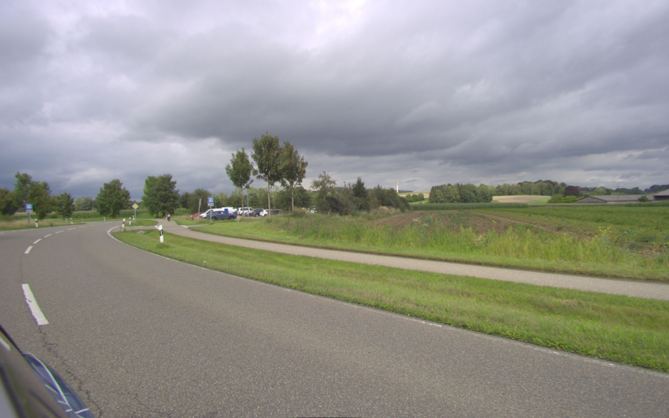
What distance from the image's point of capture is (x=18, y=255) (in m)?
13.4

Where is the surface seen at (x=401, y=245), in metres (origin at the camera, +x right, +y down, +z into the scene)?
(3.01, 1.51, 14.49)

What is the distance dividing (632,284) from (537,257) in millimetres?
3421

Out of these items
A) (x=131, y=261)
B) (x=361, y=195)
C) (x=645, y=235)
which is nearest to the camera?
(x=131, y=261)

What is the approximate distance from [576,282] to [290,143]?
30132 mm

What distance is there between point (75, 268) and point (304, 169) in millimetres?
25706

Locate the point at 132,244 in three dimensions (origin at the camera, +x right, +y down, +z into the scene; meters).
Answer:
(-10.15, 1.85, 17.92)

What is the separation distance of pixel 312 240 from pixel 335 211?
25.3 meters

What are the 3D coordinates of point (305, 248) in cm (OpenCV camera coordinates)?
(-107, 183, 1592)

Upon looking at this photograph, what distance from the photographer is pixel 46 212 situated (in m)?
62.1

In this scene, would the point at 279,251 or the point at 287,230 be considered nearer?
the point at 279,251

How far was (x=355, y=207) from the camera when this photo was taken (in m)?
51.1

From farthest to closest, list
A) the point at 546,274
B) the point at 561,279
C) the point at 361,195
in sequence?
the point at 361,195 → the point at 546,274 → the point at 561,279

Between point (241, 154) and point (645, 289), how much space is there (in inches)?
1248

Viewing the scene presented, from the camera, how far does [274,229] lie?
82.9ft

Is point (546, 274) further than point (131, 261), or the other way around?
point (131, 261)

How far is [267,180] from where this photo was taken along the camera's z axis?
27.7 meters

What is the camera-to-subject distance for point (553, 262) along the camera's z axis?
10.1 m

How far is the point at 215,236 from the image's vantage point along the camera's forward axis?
25.9 m

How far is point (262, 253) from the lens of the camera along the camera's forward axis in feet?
44.8

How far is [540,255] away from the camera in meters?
10.8

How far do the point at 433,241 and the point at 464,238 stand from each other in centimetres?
117

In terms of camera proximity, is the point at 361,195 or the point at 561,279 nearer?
the point at 561,279
